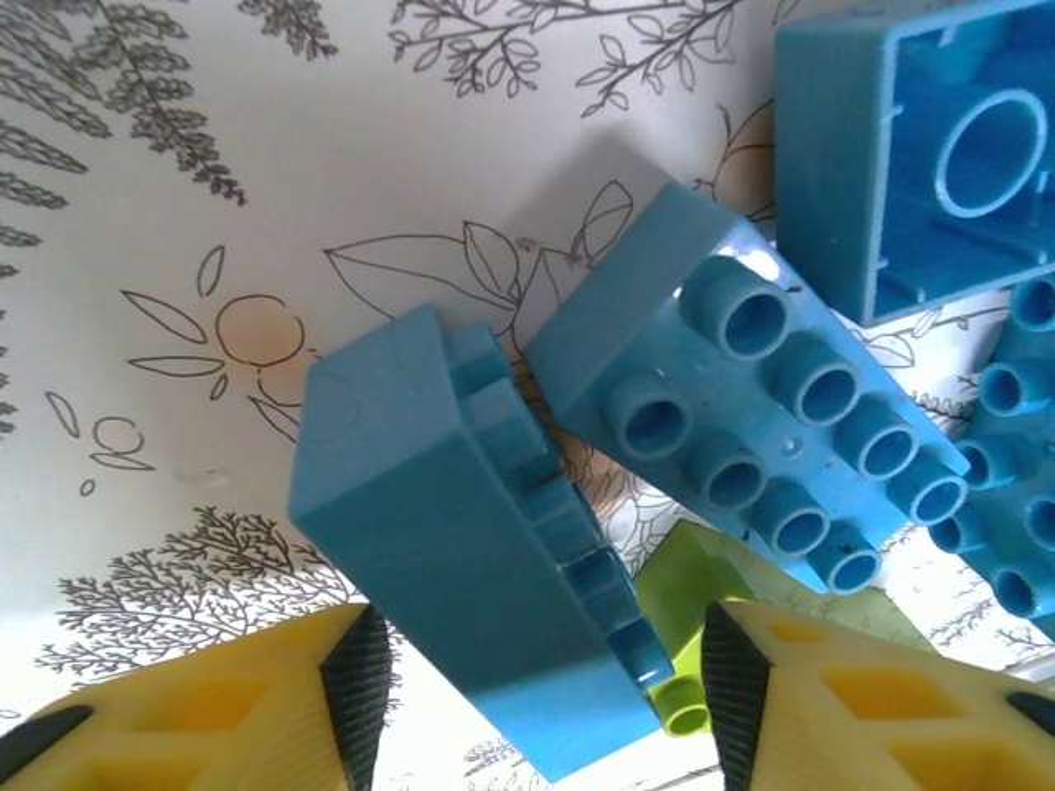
* **width of the blue lego at <694, 361>:** 31 millimeters
* **depth reading for the blue brick at <434, 493>:** 62 millimeters
